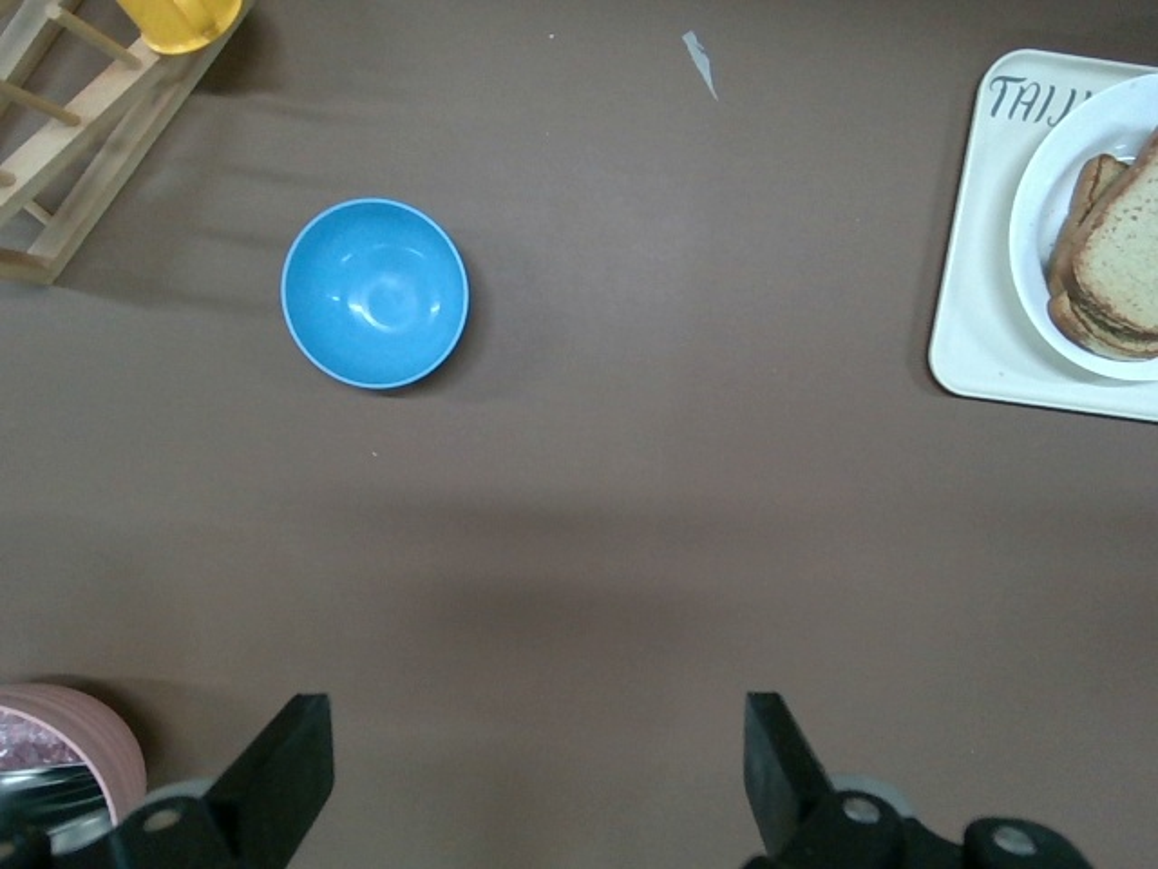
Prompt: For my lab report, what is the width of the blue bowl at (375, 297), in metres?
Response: 0.132 metres.

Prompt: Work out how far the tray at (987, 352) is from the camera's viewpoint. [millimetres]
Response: 565 millimetres.

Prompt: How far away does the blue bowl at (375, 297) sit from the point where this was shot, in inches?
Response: 21.4 inches.

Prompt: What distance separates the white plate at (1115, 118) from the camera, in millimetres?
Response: 520 millimetres.

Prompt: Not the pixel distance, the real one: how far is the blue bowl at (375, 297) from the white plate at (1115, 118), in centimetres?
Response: 57.4 centimetres.

